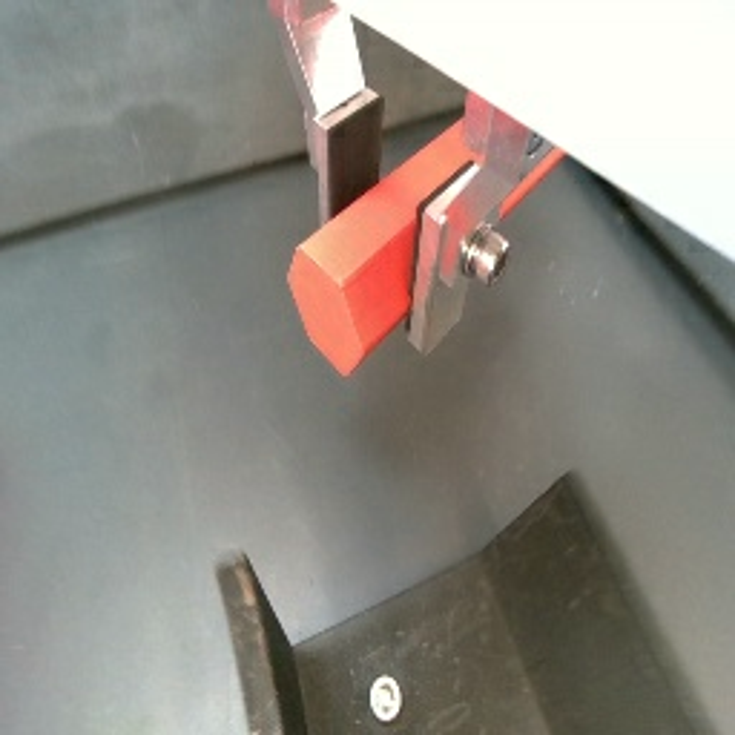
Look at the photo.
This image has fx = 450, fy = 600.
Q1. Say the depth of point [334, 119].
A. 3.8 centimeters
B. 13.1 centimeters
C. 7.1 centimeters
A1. B.

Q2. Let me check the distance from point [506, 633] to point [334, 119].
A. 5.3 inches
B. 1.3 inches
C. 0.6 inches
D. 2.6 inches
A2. A.

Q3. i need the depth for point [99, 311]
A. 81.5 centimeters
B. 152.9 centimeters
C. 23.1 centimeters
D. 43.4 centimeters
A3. C.

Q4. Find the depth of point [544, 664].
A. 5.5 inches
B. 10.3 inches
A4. A.

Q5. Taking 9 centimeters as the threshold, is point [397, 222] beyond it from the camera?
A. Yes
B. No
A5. A.

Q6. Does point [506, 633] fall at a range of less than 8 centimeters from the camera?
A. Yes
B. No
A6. B.

